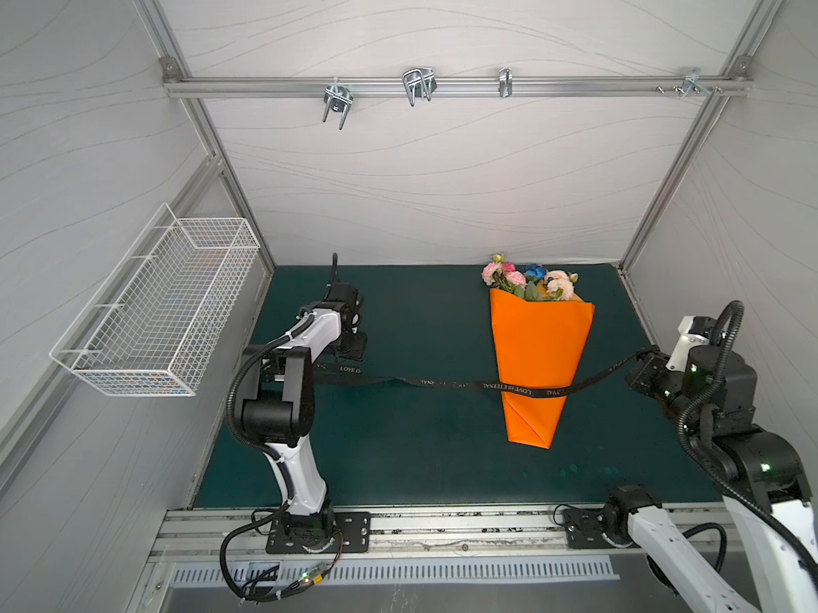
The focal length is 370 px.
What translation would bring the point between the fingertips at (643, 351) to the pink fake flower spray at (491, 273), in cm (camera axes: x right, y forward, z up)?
-19.6, 50.4, 17.7
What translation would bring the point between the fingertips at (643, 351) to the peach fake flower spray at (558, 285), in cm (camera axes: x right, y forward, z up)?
-0.1, 45.7, 13.6
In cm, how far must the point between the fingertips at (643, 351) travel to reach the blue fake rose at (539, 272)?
53.8
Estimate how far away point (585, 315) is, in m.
1.08
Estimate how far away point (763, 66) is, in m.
0.77
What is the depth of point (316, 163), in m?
0.99
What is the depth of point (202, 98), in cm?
85.5
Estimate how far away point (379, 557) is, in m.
0.73
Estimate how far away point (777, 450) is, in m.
0.42
